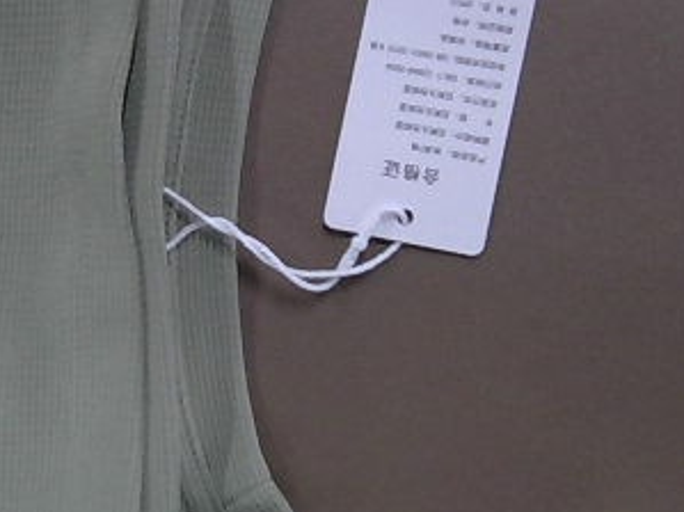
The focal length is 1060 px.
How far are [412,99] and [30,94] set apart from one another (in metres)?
0.10

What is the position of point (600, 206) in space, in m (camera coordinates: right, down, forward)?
(0.062, -0.012, 0.263)

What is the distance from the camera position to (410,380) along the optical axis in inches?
10.45

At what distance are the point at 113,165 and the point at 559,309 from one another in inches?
4.59

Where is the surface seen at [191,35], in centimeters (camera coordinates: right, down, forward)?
(-3.8, -5.6, 26.6)

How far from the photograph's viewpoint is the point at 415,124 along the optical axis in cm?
26.5

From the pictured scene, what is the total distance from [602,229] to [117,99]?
12.5cm

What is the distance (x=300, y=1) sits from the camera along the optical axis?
0.880ft

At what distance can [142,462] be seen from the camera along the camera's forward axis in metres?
0.27

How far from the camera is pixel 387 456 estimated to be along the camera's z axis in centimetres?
26.6

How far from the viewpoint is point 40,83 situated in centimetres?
26.8

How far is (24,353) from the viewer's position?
0.27 meters

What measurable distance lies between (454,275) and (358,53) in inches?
2.38

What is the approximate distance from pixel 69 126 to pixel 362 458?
0.369ft

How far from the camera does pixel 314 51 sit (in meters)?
0.27

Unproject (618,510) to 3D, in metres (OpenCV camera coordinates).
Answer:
(0.066, 0.061, 0.263)

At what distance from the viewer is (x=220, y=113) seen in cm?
26.6

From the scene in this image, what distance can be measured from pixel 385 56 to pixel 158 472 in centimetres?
11.9
